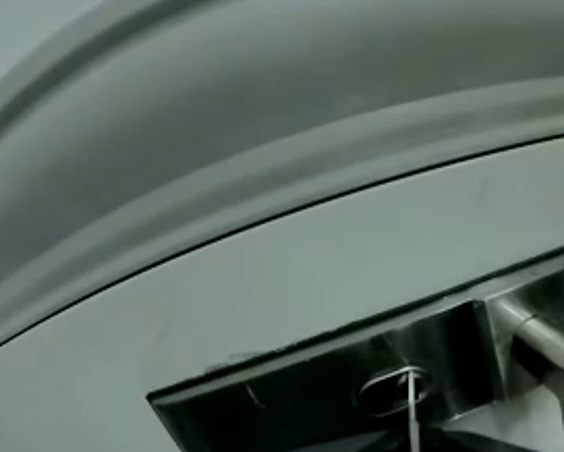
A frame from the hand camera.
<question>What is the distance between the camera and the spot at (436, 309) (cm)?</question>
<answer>12.4 cm</answer>
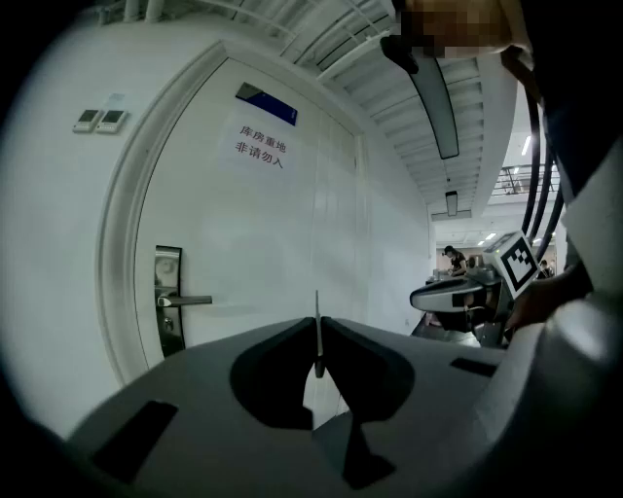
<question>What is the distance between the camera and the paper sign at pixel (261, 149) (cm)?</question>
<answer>45.9 cm</answer>
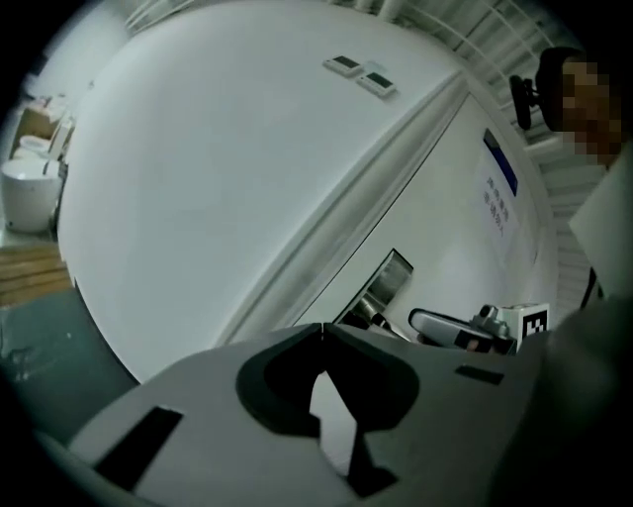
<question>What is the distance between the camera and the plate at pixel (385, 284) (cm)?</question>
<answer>28.7 cm</answer>
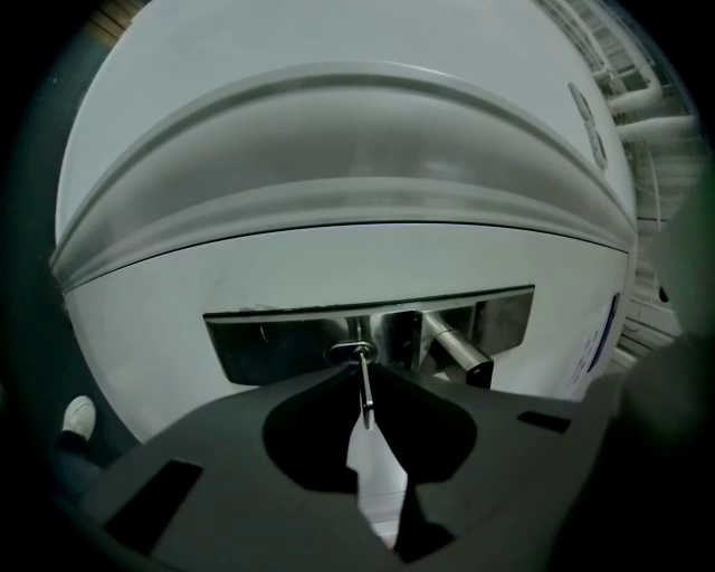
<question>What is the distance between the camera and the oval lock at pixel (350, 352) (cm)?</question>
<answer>12.0 cm</answer>
